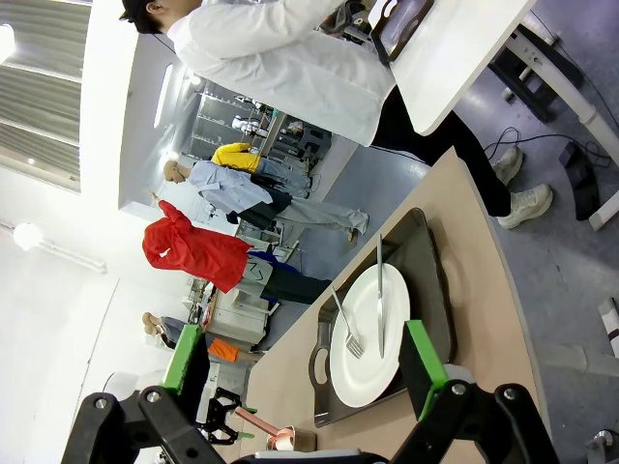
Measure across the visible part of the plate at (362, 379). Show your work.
True span ≈ 25.7 cm
Opposite edges: (352, 406), (385, 263)
Span in the image = sqrt((385 - 352)^2 + (406 - 263)^2) = 147 px
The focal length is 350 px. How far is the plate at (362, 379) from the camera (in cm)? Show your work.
Distance = focal length * true span / span in the image = 350 * 25.7 / 147 = 61.2 cm
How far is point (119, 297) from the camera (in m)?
4.531
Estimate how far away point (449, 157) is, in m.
0.568
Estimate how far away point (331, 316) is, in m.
0.790
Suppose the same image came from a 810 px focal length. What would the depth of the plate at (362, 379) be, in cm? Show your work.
Distance = focal length * true span / span in the image = 810 * 25.7 / 147 = 141.6 cm
